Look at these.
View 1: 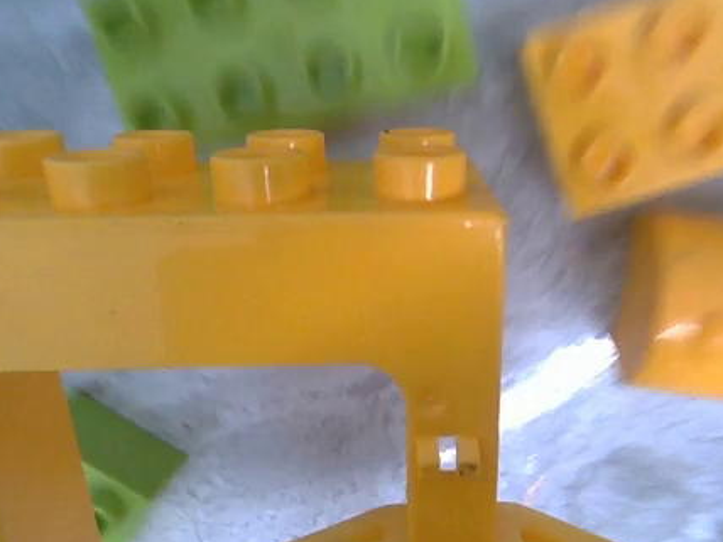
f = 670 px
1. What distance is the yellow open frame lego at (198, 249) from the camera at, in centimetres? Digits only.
6.3
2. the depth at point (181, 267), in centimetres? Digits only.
6.4
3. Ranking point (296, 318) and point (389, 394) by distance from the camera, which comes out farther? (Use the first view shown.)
point (389, 394)
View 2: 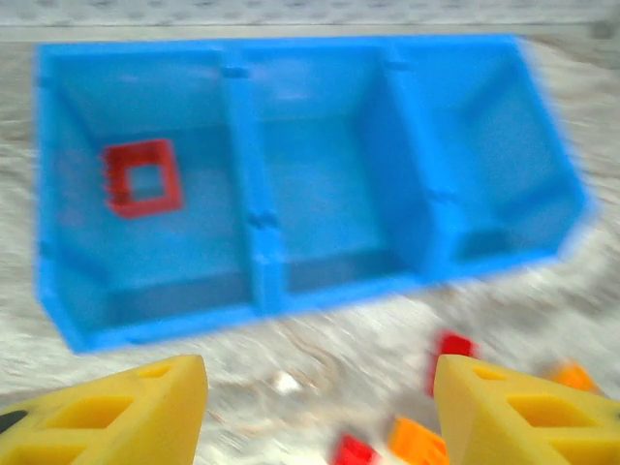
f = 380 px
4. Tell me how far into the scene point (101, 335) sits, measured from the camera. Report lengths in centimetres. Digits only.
28.6
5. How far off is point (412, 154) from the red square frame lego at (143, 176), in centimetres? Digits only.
26.6
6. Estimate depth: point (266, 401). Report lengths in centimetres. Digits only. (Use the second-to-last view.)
15.6
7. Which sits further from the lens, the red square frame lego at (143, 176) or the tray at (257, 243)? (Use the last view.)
red square frame lego
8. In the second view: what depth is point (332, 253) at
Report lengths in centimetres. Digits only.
40.1
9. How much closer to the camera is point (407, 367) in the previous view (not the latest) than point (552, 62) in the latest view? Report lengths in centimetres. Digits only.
50.1
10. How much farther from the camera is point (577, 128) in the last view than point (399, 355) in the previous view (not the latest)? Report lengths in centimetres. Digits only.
46.7
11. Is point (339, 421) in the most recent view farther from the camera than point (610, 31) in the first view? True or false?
True
